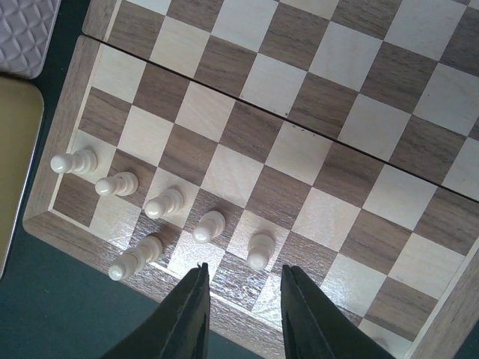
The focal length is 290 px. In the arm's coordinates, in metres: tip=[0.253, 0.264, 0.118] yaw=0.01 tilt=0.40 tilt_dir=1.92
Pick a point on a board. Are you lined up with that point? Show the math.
Board: pixel (346, 217)
Where the gripper would land: (263, 224)
Error right in the picture ≈ 0.048 m
Error up in the picture ≈ 0.006 m
Picture right, in the arm's axes = (cos(yaw), sin(yaw)) = (cos(0.01), sin(0.01)) = (1.000, 0.010)
Picture up, in the arm's axes = (-sin(yaw), cos(yaw)) = (-0.010, 1.000)
Move = error right * picture right + error up * picture up = 0.048 * (1.000, 0.010) + 0.006 * (-0.010, 1.000) = (0.048, 0.006) m
Goal = tip + move = (0.253, 0.264) + (0.048, 0.006) = (0.301, 0.270) m
Distance to move = sqrt(0.048^2 + 0.006^2) = 0.048 m
Lined up (within 0.02 m)? 0.048 >= 0.02, so no
